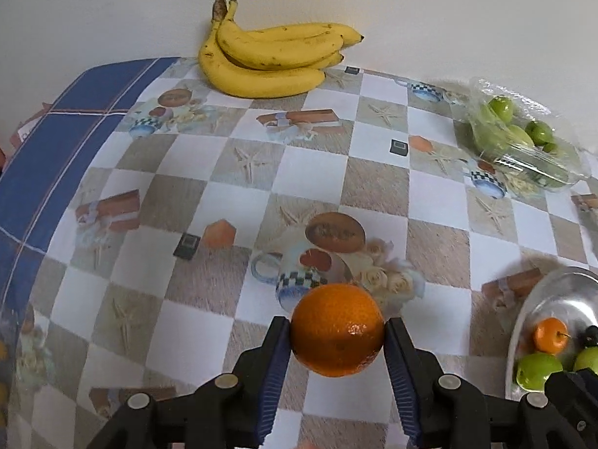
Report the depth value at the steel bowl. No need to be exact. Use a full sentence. The camera is separated from the steel bowl by 0.25 m.
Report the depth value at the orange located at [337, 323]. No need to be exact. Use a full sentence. The camera is separated from the orange located at [337, 323] by 0.11 m.
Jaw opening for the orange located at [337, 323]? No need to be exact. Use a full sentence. The width of the orange located at [337, 323] is 0.04 m.
